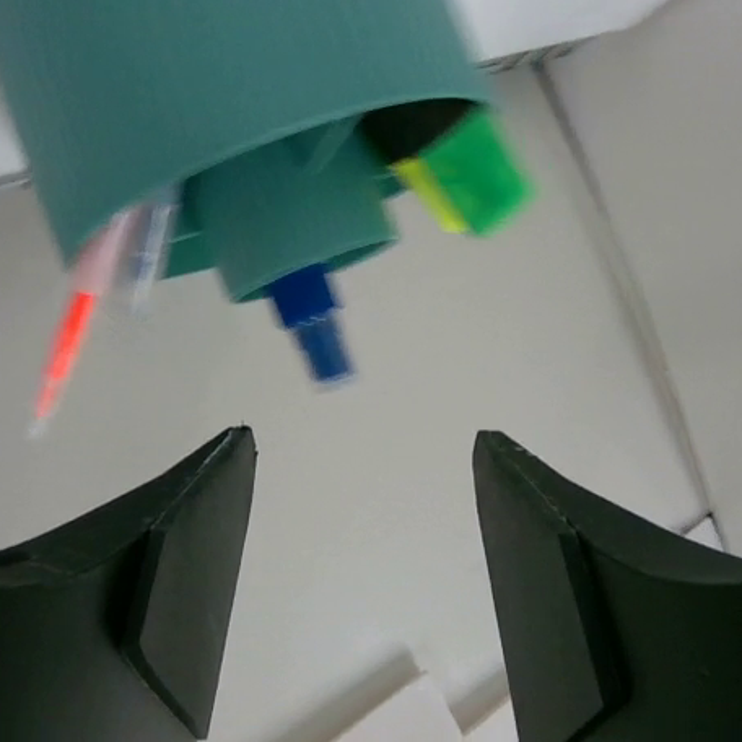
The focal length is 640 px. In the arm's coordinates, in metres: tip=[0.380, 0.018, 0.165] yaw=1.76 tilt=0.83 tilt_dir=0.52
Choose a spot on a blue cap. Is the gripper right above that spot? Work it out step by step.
Blue cap: at (303, 298)
Going straight down, the gripper lands at: (238, 108)
Error right in the picture ≈ -0.007 m (measured parallel to the ground, though from here the point appears right of the landing spot)
Error up in the picture ≈ -0.060 m
Picture right, in the arm's axes = (cos(yaw), sin(yaw)) = (cos(1.76), sin(1.76)) = (-0.188, 0.982)
Picture up, in the arm's axes = (-sin(yaw), cos(yaw)) = (-0.982, -0.188)
Move = error right × picture right + error up × picture up = -0.007 × (-0.188, 0.982) + (-0.060) × (-0.982, -0.188) = (0.060, 0.004) m
Target = tip + move = (0.380, 0.018) + (0.060, 0.004) = (0.440, 0.022) m
Distance to move = √(0.060² + 0.004²) = 0.060 m
Lined up (within 0.02 m)? 0.060 ≥ 0.02, so no
